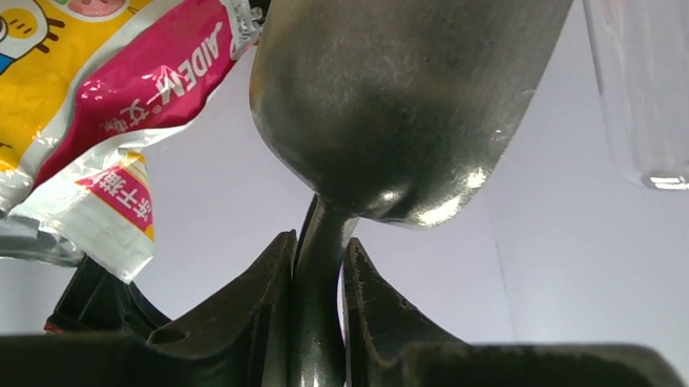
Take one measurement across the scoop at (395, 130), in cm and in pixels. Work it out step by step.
True size ≈ 5.4 cm
Opposite edges: (251, 79), (494, 166)
Size in pixels = sqrt((494 - 251)^2 + (166 - 79)^2) = 258 px
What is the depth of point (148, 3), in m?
0.374
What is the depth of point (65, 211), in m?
0.361
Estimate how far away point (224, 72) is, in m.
0.453
